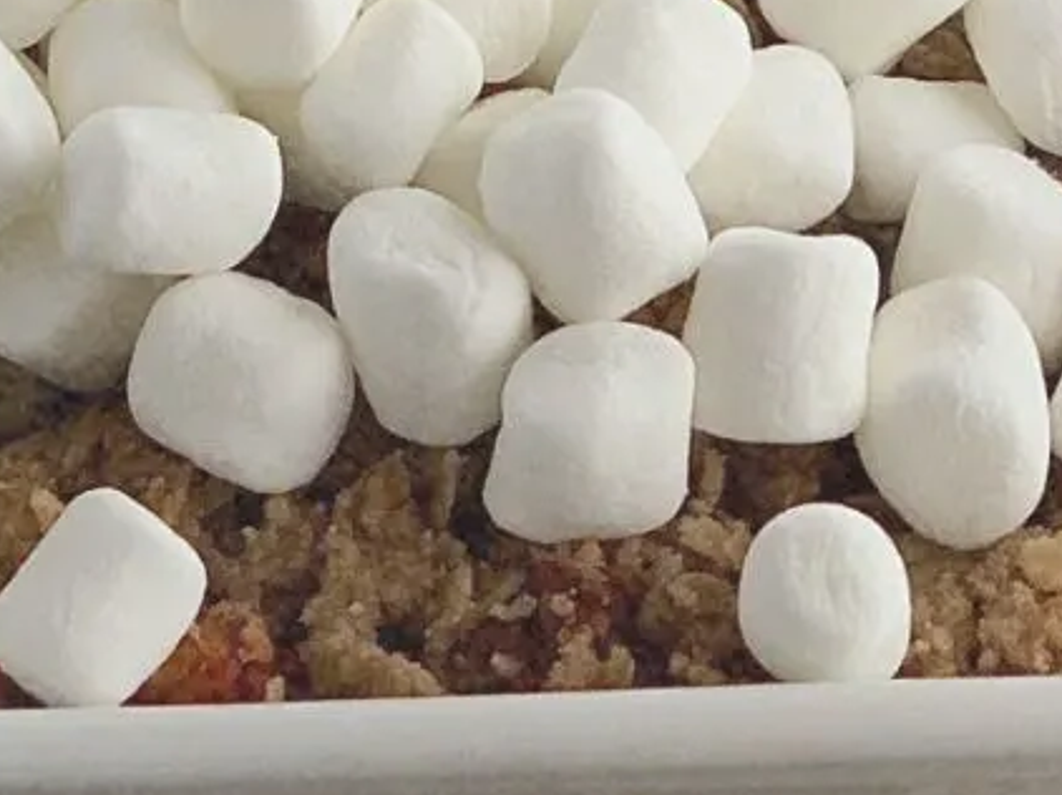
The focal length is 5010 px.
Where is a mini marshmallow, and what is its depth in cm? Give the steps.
Pixel: (955, 411)
Edges: (944, 280), (967, 547)
Span in pixels = √((967 - 944)² + (547 - 280)²) = 268 px
True span ≈ 1.5 cm
Distance = focal length · true span / span in pixels = 5010 · 1.5 / 268 = 28.0 cm
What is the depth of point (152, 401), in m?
0.283
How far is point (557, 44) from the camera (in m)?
0.299
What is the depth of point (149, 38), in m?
0.291
